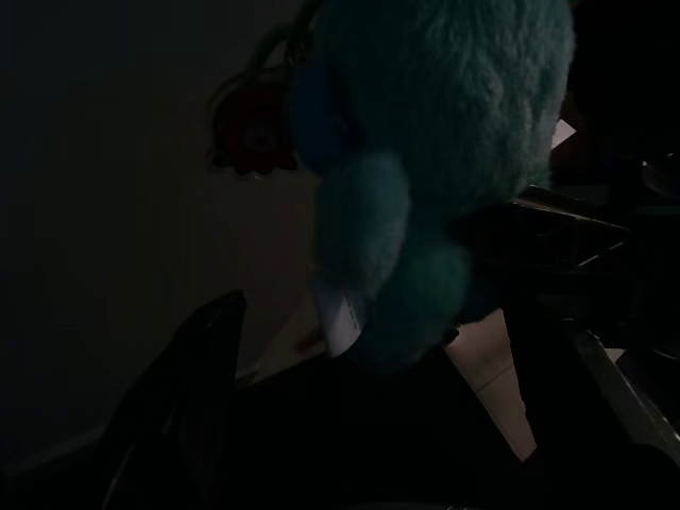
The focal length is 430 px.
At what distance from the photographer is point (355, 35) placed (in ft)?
0.322

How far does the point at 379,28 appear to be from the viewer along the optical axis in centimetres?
9.5

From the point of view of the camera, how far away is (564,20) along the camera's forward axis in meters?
0.101

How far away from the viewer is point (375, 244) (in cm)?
9.2

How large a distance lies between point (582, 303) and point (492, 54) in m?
0.072

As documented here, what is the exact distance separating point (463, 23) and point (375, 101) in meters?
0.025

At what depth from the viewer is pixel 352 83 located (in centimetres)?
10.1

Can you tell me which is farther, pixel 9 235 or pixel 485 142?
pixel 9 235

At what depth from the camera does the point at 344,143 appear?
0.342ft

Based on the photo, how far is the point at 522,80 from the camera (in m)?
0.099

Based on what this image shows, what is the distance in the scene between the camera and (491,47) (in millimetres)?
95

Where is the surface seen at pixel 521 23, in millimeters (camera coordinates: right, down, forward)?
(40, -52, 96)

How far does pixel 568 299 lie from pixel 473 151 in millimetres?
48

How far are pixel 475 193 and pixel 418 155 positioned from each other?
0.059ft

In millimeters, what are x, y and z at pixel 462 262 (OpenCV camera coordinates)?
(31, 2, 114)

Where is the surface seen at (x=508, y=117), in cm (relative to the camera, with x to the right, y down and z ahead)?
(3.8, -3.1, 9.9)

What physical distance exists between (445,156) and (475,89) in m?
0.015

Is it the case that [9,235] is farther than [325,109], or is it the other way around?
[9,235]

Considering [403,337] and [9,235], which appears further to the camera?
[9,235]

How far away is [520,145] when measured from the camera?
0.104 metres
